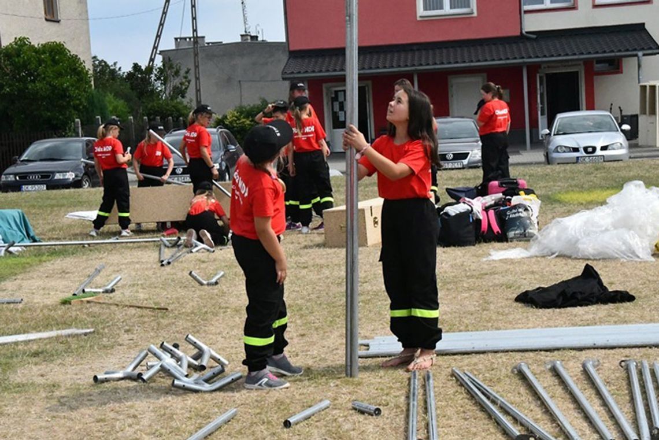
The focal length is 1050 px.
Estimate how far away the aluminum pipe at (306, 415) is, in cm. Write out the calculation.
Edges: (283, 425), (330, 402)
True span ≈ 30.2 cm
Apparent span = sqrt((330 - 283)^2 + (425 - 402)^2) = 52 px
Distance = focal length * true span / apparent span = 1050 * 30.2 / 52 = 609.8 cm
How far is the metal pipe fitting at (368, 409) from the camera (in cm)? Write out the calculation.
Edges: (351, 405), (381, 412)
True span ≈ 18.2 cm
Apparent span = sqrt((381 - 351)^2 + (412 - 405)^2) = 31 px
Distance = focal length * true span / apparent span = 1050 * 18.2 / 31 = 616.5 cm
